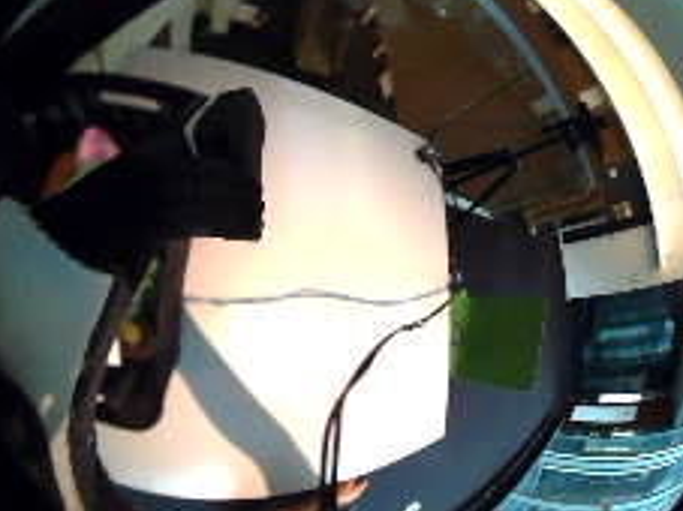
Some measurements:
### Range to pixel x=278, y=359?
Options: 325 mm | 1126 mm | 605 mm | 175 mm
325 mm

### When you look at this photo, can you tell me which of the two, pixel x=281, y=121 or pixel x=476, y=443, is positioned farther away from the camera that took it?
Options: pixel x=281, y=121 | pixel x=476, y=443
pixel x=476, y=443

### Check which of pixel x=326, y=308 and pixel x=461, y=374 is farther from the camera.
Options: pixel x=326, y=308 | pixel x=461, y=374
pixel x=461, y=374

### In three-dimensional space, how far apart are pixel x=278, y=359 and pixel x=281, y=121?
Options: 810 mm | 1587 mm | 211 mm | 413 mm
413 mm

